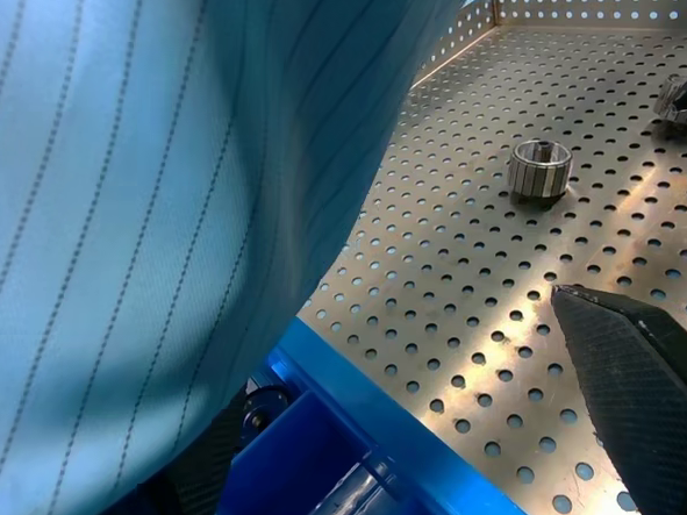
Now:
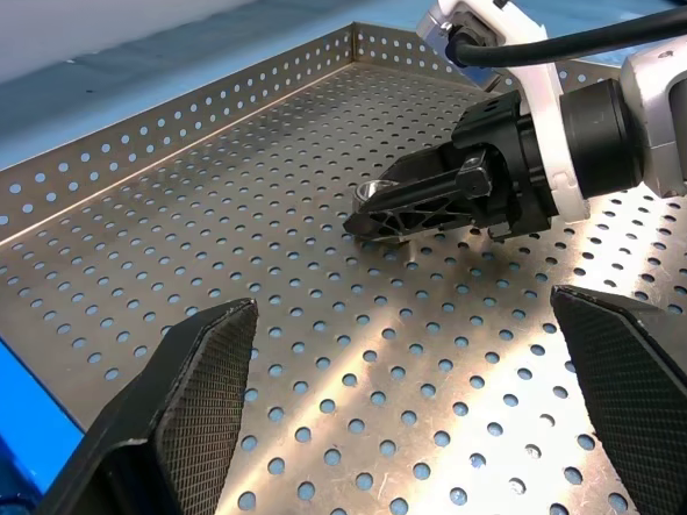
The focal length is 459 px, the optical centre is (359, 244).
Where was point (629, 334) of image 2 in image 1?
on the gripper
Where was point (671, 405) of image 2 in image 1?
on the gripper
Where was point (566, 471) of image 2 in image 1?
out of view
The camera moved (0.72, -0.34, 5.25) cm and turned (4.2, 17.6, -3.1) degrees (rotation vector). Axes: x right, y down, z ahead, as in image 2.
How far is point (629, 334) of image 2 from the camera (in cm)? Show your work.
In image 1: it moves with the camera, so can't triangulate
Depth: about 7.4 cm
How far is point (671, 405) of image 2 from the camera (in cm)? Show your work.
In image 1: it moves with the camera, so can't triangulate
Depth: about 6.4 cm
